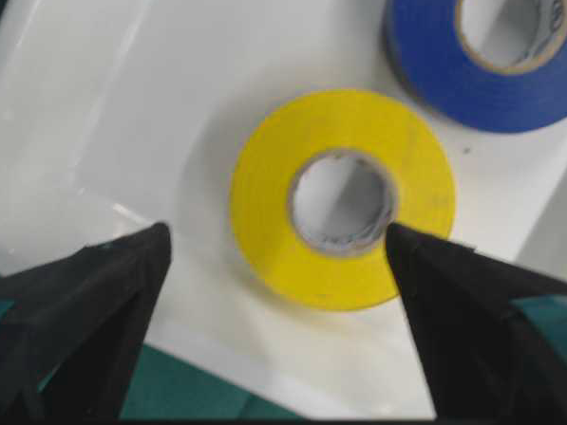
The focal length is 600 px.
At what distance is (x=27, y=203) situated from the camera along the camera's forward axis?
185 millimetres

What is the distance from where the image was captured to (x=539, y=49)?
7.84 inches

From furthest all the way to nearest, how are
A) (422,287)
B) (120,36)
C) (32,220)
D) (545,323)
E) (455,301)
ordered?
(120,36) > (32,220) > (422,287) > (455,301) > (545,323)

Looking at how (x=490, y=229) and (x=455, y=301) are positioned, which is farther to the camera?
(x=490, y=229)

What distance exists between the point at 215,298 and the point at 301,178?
0.05 m

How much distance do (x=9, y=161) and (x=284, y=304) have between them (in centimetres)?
10.6

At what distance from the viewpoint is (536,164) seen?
22.1 cm

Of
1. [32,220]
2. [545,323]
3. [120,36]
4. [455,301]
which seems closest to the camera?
[545,323]

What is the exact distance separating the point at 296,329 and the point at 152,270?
0.08m

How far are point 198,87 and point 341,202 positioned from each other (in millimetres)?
66

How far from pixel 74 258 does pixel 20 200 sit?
6.7 centimetres

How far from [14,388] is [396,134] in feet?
0.46

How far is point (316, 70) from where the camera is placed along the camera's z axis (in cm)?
21.5

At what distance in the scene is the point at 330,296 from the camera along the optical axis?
20.2 cm

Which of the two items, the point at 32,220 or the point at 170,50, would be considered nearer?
the point at 32,220

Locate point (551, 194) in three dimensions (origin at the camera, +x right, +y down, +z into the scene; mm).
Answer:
(98, -7, 223)

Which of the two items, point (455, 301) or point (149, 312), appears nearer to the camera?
point (455, 301)

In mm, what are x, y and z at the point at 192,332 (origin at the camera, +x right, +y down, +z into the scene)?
(-28, 37, 183)

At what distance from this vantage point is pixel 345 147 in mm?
197

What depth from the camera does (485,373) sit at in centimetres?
12.8

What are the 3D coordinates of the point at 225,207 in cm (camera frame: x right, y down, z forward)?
(-2.1, -0.2, 22.2)

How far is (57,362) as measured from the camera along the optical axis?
100mm

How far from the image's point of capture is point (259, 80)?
0.21 metres
